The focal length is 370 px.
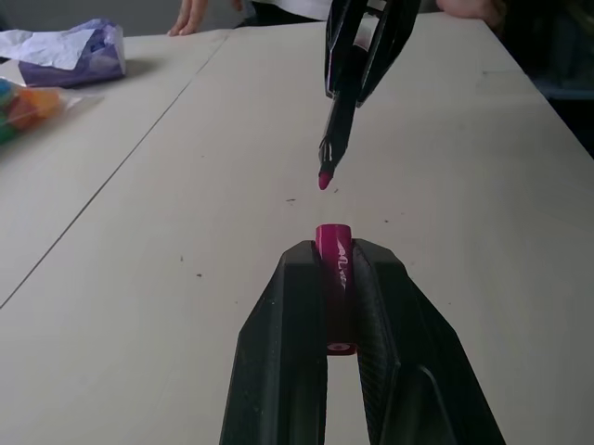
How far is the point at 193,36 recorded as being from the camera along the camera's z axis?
23.91 inches

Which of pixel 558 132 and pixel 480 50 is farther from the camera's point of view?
pixel 480 50

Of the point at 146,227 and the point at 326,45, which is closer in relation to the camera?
the point at 326,45

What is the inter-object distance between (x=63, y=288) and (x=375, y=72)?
0.682ft

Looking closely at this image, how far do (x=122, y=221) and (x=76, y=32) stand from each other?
0.342 metres

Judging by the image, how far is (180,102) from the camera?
0.397 meters

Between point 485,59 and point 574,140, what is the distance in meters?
0.182

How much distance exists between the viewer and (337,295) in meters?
0.084

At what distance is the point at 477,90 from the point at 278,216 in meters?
0.252

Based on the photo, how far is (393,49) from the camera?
14.7cm

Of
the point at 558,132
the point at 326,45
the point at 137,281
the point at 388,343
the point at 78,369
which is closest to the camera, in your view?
the point at 388,343

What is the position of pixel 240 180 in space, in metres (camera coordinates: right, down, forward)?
(-0.043, -0.033, 0.272)

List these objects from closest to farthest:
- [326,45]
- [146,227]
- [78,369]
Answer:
1. [326,45]
2. [78,369]
3. [146,227]

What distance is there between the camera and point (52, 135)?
1.198 ft

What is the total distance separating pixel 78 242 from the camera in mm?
240

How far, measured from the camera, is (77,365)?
0.173 metres

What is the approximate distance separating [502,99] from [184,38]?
1.655ft

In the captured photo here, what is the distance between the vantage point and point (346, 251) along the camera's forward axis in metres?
0.089

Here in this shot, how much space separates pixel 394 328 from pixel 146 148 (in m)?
0.317

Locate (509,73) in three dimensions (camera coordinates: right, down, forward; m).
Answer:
(0.220, -0.158, 0.375)

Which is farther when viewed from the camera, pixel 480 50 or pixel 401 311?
pixel 480 50

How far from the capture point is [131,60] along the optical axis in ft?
1.719

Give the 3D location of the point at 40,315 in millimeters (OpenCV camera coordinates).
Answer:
(-144, 51, 198)
